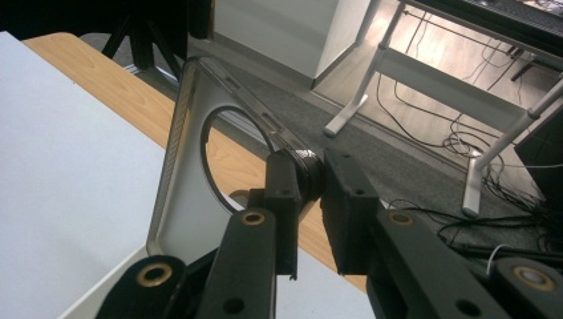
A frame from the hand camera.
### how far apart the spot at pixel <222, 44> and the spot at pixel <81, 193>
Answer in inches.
69.0 in

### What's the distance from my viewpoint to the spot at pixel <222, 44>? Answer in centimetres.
189.9 cm

